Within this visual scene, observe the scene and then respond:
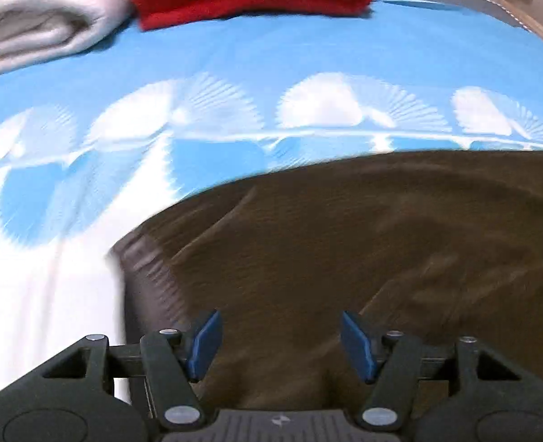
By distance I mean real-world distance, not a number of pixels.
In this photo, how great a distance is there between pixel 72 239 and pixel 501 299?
488 millimetres

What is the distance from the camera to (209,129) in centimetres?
44.2

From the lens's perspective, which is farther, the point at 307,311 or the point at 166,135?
the point at 166,135

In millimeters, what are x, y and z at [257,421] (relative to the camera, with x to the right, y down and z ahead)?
(-3, 39, 57)

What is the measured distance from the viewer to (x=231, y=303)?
29.3 centimetres

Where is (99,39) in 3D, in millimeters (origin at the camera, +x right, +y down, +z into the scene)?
(-391, -414, 607)

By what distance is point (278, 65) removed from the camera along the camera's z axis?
0.543 metres

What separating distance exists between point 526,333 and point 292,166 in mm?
338

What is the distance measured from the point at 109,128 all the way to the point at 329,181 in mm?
332

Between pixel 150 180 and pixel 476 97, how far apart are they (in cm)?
58.0

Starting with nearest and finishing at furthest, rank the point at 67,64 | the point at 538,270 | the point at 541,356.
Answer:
the point at 541,356 < the point at 538,270 < the point at 67,64

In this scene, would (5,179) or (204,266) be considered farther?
(5,179)

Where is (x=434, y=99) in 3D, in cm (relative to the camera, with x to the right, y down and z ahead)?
(27.8, -21.3, 50.3)

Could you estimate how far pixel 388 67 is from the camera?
555 millimetres

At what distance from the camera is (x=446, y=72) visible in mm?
564

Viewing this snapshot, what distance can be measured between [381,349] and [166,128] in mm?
430

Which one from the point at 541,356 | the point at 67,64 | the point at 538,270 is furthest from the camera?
the point at 67,64

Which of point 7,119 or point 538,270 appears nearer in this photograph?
point 538,270

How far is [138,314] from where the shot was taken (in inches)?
11.10

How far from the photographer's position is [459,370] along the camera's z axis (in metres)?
0.070

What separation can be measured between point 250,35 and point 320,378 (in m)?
0.630

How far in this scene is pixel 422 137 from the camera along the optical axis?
17.53 inches

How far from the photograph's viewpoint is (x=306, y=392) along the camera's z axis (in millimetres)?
250
